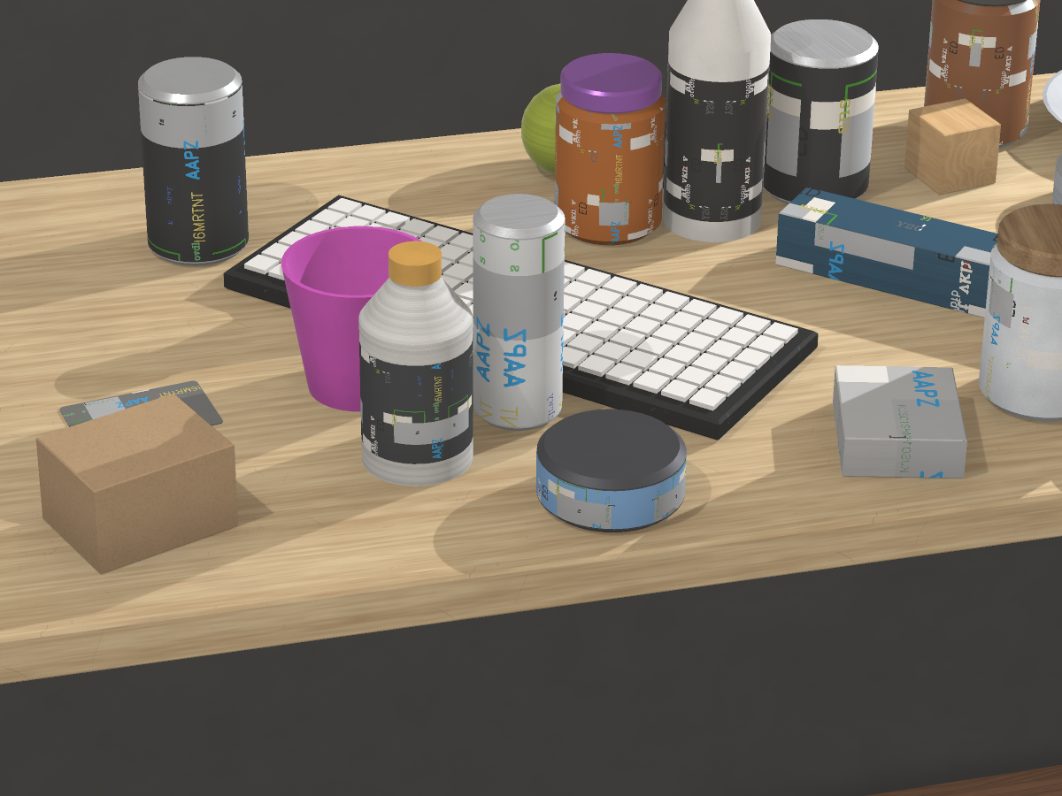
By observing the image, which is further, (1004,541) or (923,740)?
(923,740)

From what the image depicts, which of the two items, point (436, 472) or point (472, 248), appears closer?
point (436, 472)

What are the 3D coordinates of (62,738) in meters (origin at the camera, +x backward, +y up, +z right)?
(-2.543, -0.284, -0.390)

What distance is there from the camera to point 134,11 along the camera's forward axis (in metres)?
2.24

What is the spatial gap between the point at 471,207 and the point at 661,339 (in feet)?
0.79

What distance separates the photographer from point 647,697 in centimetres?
267.9

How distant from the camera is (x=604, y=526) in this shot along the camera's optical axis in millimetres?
1708

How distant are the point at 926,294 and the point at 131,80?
656 mm

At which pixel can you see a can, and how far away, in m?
(819, 109), 2.022 m

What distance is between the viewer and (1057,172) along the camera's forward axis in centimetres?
205.0

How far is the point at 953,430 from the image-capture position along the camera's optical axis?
1763 millimetres

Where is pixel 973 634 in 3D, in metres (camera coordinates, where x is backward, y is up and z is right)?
(-2.738, -0.212, 0.396)

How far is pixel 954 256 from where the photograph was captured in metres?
1.92

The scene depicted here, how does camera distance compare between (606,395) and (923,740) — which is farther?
(923,740)

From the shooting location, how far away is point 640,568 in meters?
1.70

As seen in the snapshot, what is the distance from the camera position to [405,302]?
1711mm

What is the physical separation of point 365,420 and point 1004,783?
123.8cm

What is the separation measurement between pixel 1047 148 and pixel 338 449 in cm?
63.0
